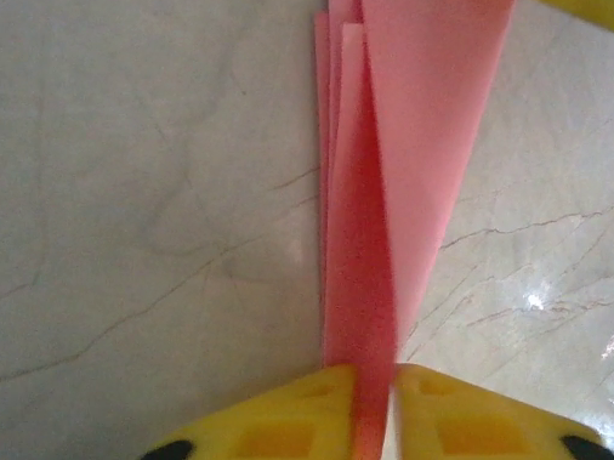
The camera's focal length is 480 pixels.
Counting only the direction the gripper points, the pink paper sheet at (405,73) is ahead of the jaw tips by 19 mm.
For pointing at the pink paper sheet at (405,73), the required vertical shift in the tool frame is up.
